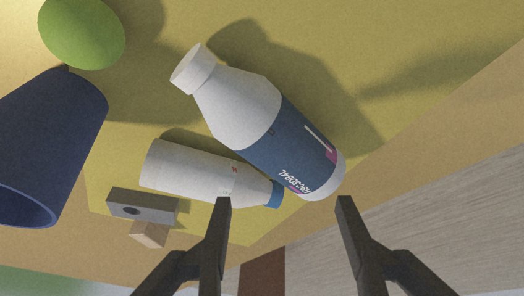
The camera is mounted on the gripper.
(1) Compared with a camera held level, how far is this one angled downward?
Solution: about 41 deg
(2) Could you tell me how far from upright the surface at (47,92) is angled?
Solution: about 7 deg
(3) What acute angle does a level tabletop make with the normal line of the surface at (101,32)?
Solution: about 27 deg
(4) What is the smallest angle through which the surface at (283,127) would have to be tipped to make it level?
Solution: about 53 deg
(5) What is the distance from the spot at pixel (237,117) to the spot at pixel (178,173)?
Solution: about 103 millimeters
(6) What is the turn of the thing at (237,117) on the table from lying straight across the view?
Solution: about 48 deg
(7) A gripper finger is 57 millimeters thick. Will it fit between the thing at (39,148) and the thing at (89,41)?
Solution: no
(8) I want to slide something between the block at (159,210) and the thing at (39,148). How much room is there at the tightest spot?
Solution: about 122 millimeters
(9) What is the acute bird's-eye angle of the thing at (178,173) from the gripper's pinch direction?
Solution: about 23 deg
